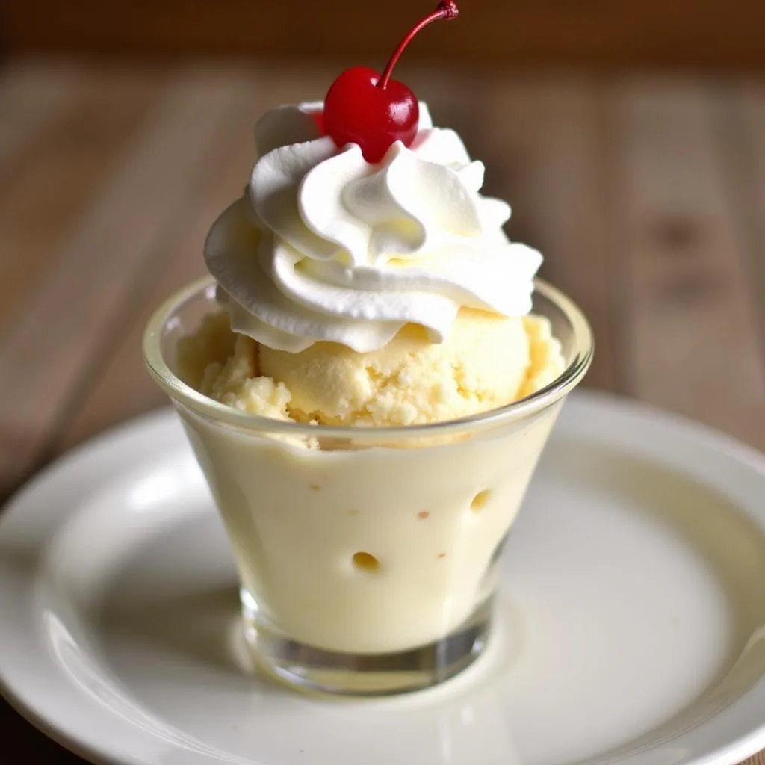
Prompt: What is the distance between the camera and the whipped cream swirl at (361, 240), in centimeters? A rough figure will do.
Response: 33 centimetres or so.

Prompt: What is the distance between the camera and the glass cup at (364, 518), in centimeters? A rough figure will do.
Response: 33 centimetres or so.

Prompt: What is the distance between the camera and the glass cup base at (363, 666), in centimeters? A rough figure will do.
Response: 35 centimetres or so.

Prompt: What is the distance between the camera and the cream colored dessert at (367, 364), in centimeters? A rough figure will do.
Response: 33 centimetres or so.

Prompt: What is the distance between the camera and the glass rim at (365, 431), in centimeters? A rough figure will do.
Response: 32 centimetres or so.

